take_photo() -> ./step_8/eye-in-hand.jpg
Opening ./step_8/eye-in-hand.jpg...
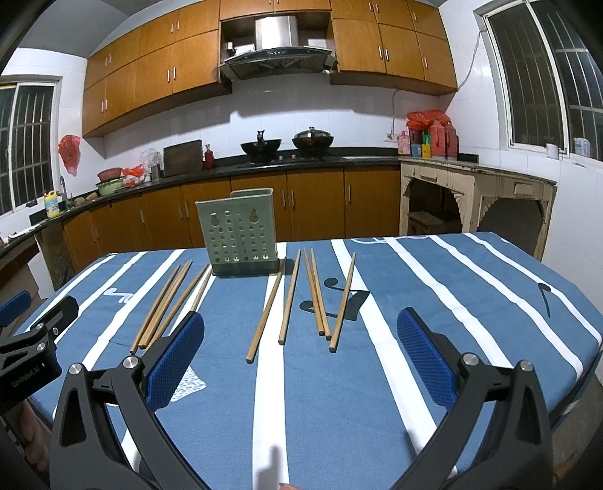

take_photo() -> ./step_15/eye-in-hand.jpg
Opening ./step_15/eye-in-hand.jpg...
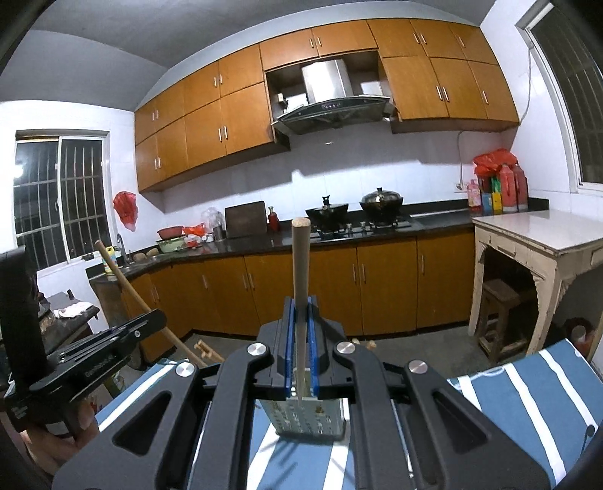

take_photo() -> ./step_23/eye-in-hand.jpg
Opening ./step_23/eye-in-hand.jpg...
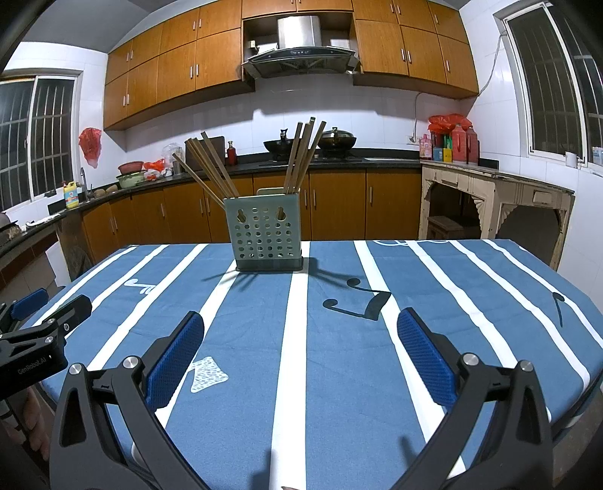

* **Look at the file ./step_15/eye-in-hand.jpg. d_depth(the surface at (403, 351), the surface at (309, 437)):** 98.6 centimeters.
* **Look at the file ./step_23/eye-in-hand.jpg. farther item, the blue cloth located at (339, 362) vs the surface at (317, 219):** The surface at (317, 219).
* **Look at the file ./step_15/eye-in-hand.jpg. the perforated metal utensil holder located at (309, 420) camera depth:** 29.9 centimeters.
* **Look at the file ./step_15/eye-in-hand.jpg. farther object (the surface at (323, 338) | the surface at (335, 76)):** The surface at (335, 76).
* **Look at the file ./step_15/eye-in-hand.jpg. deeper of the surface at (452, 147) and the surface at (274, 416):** The surface at (452, 147).
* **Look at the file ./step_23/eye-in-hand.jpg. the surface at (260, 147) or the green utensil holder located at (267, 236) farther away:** The surface at (260, 147).
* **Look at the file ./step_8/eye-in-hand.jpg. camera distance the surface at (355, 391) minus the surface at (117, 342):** -4.7 centimeters.
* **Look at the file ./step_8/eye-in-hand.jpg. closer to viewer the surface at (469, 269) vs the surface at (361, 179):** The surface at (469, 269).
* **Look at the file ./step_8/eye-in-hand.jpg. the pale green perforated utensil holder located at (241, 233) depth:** 39.2 centimeters.
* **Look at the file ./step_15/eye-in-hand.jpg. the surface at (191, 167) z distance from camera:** 179.8 centimeters.
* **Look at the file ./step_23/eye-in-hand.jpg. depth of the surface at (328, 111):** 181.0 centimeters.
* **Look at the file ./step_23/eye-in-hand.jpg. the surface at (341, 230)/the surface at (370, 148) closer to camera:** The surface at (341, 230).
